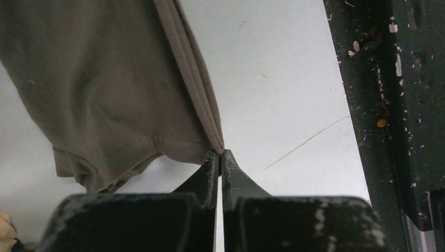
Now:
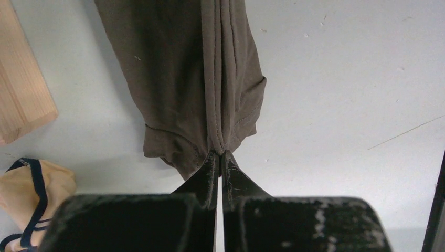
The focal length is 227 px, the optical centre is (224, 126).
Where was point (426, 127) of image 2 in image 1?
[325, 136]
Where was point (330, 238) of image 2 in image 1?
on the gripper
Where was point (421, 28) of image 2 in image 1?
[264, 30]
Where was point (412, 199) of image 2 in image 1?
hidden
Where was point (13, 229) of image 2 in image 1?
out of view
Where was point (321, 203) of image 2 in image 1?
on the gripper
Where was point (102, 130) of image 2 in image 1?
[15, 176]
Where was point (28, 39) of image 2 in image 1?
out of view
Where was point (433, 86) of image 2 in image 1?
[310, 89]
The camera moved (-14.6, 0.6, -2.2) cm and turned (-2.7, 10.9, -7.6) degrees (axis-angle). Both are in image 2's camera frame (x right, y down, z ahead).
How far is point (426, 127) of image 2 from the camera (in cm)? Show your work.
Match in image 1: (325, 136)
Lens distortion: small
Corrected for the turn = (325, 136) rotated by (2.7, -10.9, 7.6) degrees = (275, 135)
Parallax in x = 275 - 426 = -151 px
Pixels from centre = 275 - 224 = 51 px
Depth = (focal length * move right - pixels from centre * move ahead) / parallax = (227 * (-14.6) - 51 * (-2.2)) / (-151) = (-3314.2 - (-112.2)) / (-151) = -3202 / (-151) = 21.2 cm
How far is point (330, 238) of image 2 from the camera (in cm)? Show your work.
Match in image 1: it moves with the camera, so can't triangulate
Depth by eye ≈ 3.0 cm
